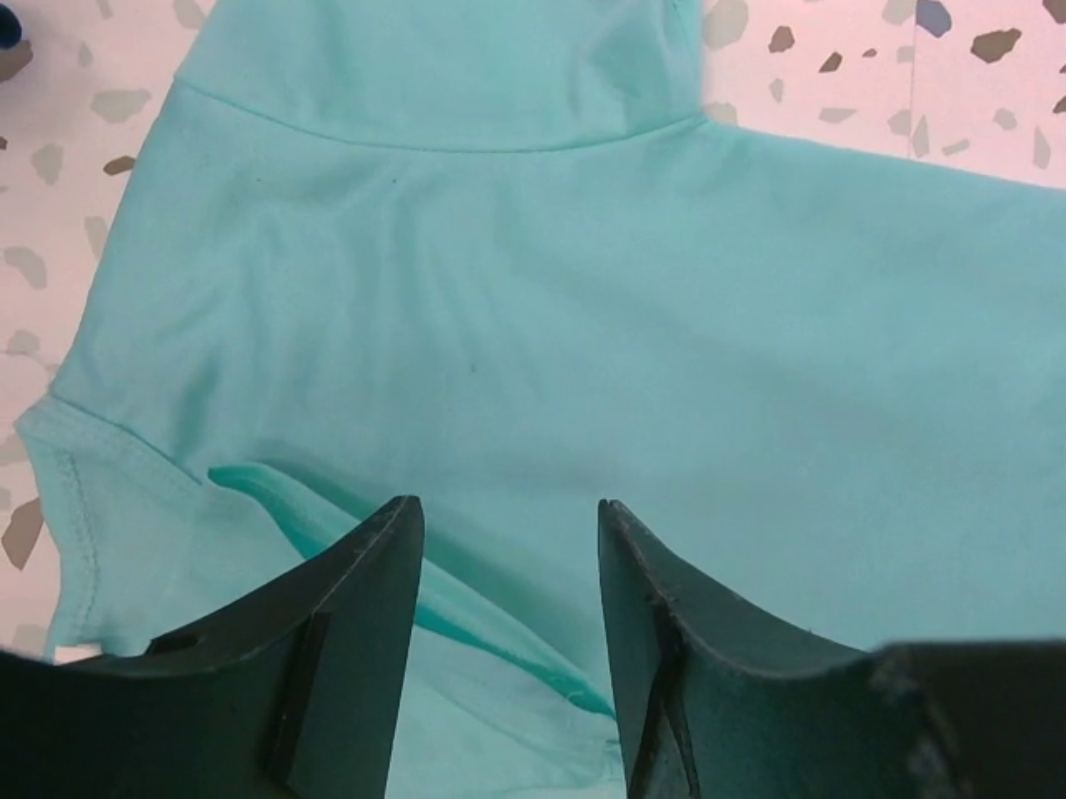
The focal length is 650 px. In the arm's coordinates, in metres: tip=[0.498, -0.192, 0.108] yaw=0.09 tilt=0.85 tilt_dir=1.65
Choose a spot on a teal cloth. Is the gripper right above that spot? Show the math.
Teal cloth: at (445, 253)
Going straight down, the gripper lands at: (513, 474)
Gap right in the image ≈ -0.025 m
Gap up in the image ≈ 0.081 m
Image right, in the arm's axes = (cos(yaw), sin(yaw)) = (cos(0.09), sin(0.09)) = (0.996, 0.090)
Image up, in the arm's axes = (-sin(yaw), cos(yaw)) = (-0.090, 0.996)
Move = gap right × image right + gap up × image up = -0.025 × (0.996, 0.090) + 0.081 × (-0.090, 0.996) = (-0.032, 0.078) m
New position = tip + move = (0.498, -0.192) + (-0.032, 0.078) = (0.466, -0.114) m
Distance to move = √((-0.032)² + 0.078²) = 0.084 m
Lined up (within 0.02 m)? 0.084 ≥ 0.02, so no
